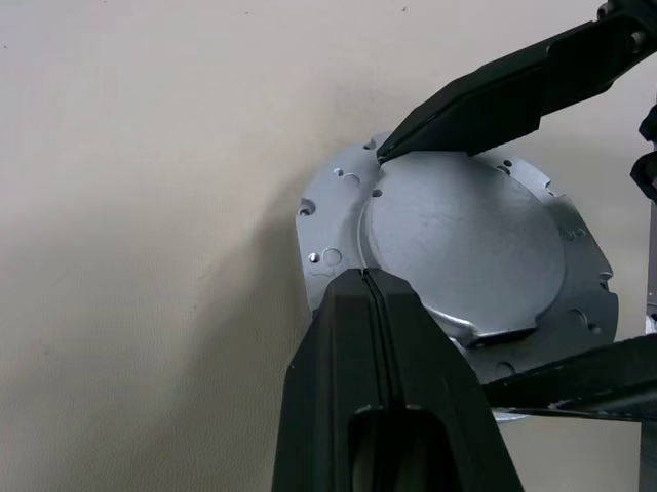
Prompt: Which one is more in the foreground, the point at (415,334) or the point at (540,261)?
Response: the point at (415,334)

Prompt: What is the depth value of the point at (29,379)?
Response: approx. 0.108 m

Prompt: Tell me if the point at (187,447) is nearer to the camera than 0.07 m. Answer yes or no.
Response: no

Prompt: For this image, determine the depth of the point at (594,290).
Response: approx. 0.116 m

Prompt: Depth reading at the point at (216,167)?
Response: approx. 0.153 m

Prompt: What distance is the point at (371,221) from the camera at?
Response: approx. 0.113 m

